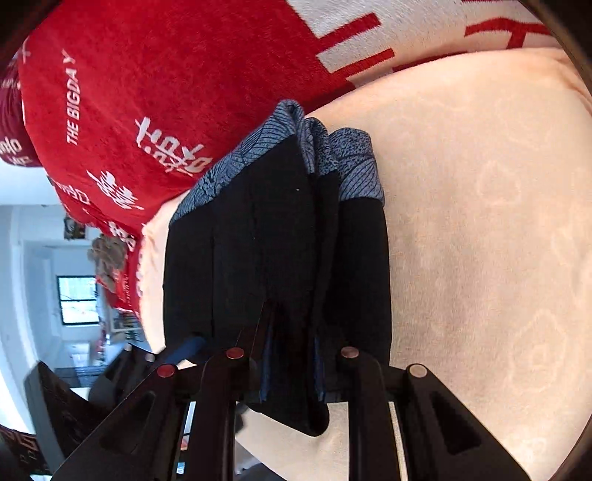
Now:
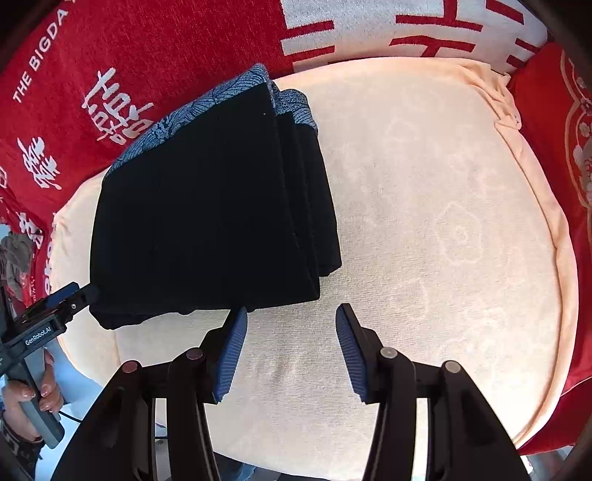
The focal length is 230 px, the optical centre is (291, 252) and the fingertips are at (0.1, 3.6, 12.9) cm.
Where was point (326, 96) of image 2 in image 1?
[399, 125]
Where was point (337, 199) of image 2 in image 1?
[401, 295]
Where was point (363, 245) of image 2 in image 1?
[423, 356]
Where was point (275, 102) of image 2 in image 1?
[314, 157]
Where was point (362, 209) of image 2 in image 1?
[431, 311]
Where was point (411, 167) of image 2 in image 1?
[506, 252]
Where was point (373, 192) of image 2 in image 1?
[450, 288]
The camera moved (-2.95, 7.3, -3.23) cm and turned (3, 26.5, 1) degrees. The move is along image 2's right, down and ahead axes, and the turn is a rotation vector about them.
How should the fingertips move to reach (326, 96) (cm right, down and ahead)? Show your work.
In image 1: (399, 125)
Lens distortion: too large to triangulate
Depth ≈ 18.7 cm
Right of the camera ≈ 3.5 cm
Down from the camera ≈ -15.5 cm
From the fingertips = (right, down, depth) - fingertips = (3.5, -15.5, 18.7) - (0.1, 3.6, 12.9) = (3.4, -19.1, 5.8) cm
Would the fingertips close on that exact spot? no
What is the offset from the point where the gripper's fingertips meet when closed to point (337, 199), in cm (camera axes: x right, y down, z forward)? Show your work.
In image 1: (401, 295)
Lens distortion: small
With the camera's turn undone = (401, 295) rotated by (-3, -26.5, -1) degrees = (288, 302)
Disparity in y = 302 - 199 = 103 px
Pixels from centre = 302 - 252 = 50 px
Depth = (focal length × move down - pixels from centre × move ahead) / disparity = (230 × 7.3 - 50 × (-3.23)) / 103 = (1679 - (-161.5)) / 103 = 1840.5 / 103 = 17.9 cm
Right of the camera = (x - centre x) × depth / focal length = (337 - 291) × 17.9 / 230 = 3.6 cm
Down from the camera = (y - centre y) × depth / focal length = (199 - 252) × 17.9 / 230 = -4.1 cm
From the fingertips = (right, down, depth) - fingertips = (3.6, -4.1, 17.9) - (0.1, 3.6, 12.9) = (3.5, -7.7, 5.0) cm
Would the fingertips close on that exact spot? no
